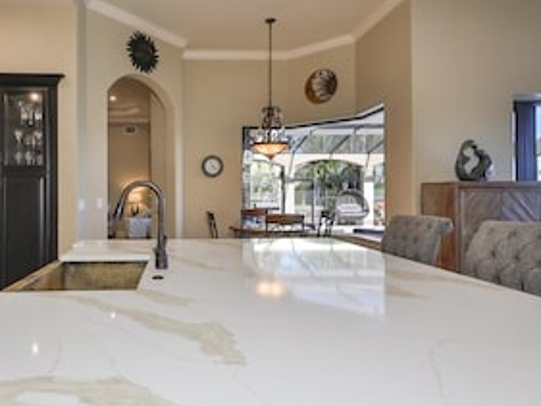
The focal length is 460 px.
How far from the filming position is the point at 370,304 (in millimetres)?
1180

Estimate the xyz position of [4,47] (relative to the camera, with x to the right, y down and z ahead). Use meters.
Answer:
(-2.38, -1.38, 3.72)

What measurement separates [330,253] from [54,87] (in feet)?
9.83

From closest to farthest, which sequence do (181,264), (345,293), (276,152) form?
(345,293)
(181,264)
(276,152)

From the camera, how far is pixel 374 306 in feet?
3.82

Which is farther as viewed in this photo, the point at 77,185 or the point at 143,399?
the point at 77,185

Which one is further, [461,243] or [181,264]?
[461,243]

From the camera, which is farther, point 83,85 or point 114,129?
point 114,129

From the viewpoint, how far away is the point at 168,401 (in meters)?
0.61

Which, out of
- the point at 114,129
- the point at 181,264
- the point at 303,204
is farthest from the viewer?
the point at 114,129

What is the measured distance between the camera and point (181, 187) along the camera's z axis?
229 inches

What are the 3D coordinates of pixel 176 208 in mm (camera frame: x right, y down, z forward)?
(-1259, 70, 5751)

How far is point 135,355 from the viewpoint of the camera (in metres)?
0.77

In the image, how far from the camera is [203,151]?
6.13 m

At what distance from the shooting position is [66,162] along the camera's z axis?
12.6 feet

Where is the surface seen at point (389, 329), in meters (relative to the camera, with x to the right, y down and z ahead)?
(0.22, 0.25, 0.99)

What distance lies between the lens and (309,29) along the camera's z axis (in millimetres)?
5475

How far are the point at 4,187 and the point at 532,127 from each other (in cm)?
501

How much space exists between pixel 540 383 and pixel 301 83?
574cm

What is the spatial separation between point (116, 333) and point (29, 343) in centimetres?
16

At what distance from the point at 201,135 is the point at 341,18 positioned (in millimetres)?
2228

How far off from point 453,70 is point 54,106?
3.60 metres

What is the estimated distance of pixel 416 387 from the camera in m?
0.71
